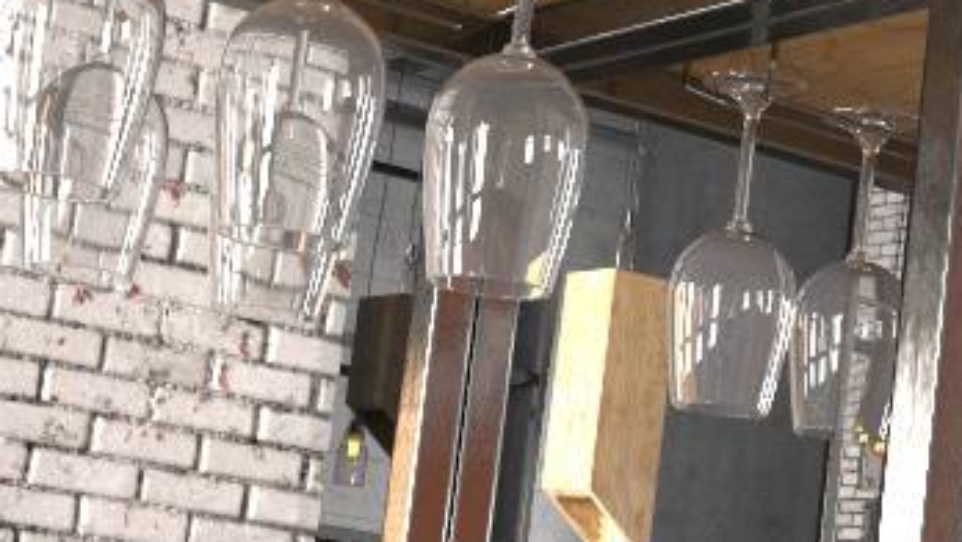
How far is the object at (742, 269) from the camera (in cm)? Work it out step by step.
Edge pixels: (740, 69), (725, 417)
Real size ≈ 27.9 cm
Apparent size = √((740 - 725)² + (417 - 69)²) = 348 px
Focal length ≈ 2450 px
Depth = focal length · real size / apparent size = 2450 · 27.9 / 348 = 196.4 cm
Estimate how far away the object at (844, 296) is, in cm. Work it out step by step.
Edge pixels: (865, 107), (836, 439)
Real size ≈ 27.6 cm
Apparent size = √((865 - 836)² + (439 - 107)²) = 333 px
Depth = focal length · real size / apparent size = 2450 · 27.6 / 333 = 203.1 cm
